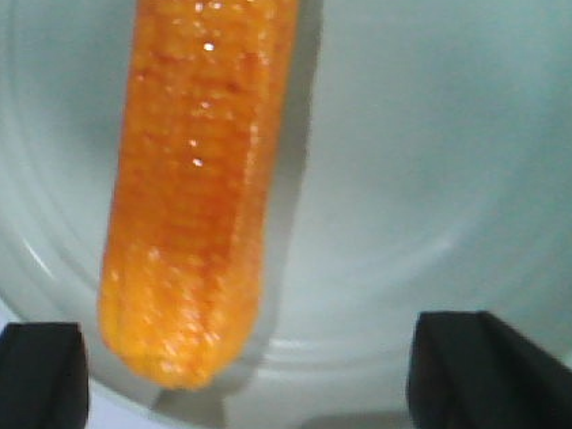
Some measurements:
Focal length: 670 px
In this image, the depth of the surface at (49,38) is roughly 7 in.
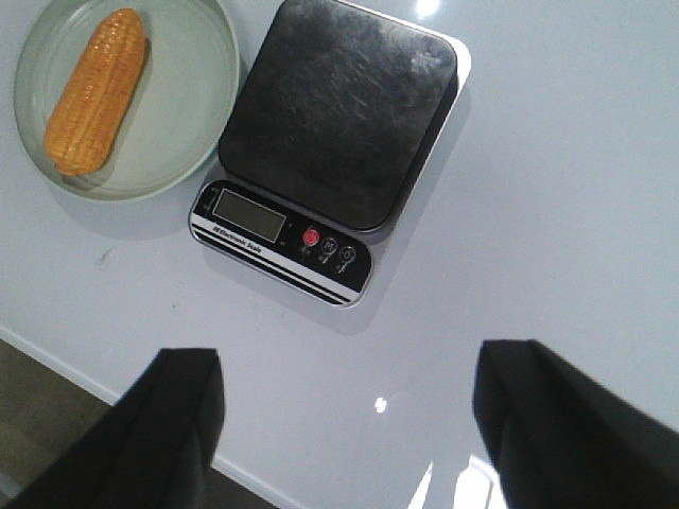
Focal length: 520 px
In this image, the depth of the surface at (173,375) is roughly 4 in.
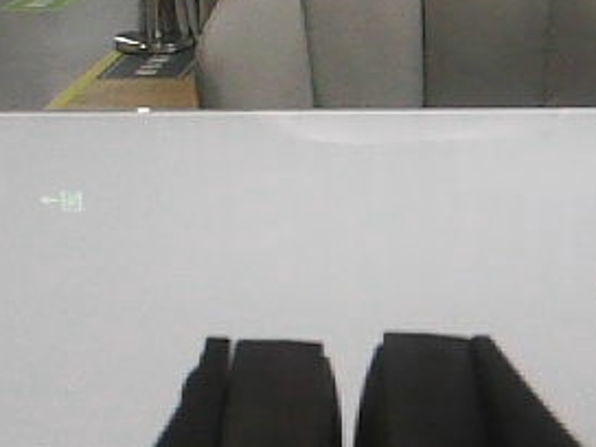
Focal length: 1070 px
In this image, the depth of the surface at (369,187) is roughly 29 in.
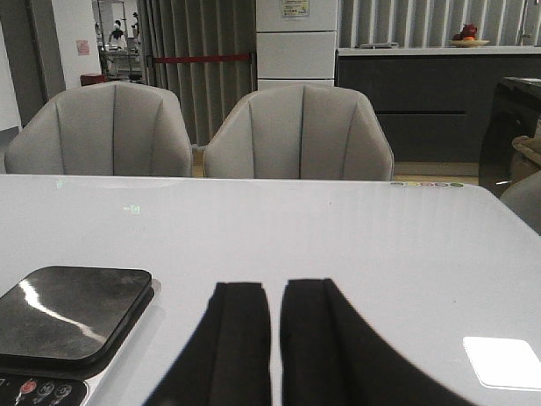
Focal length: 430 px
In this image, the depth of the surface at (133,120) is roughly 47 in.
